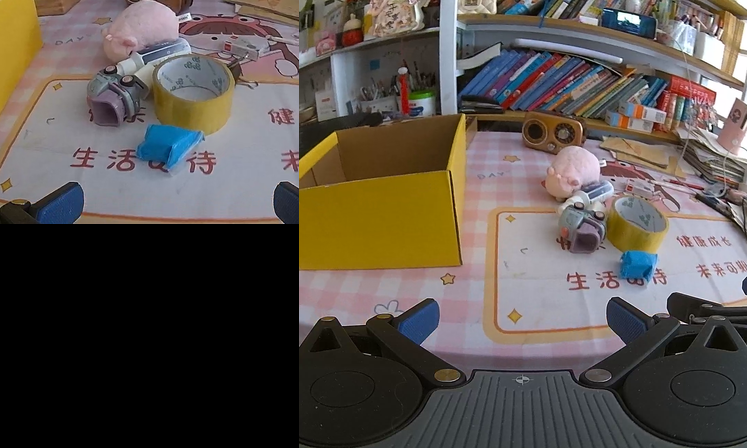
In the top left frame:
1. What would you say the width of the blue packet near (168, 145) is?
Approximately 42 mm.
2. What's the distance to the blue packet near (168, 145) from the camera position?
Approximately 247 mm.
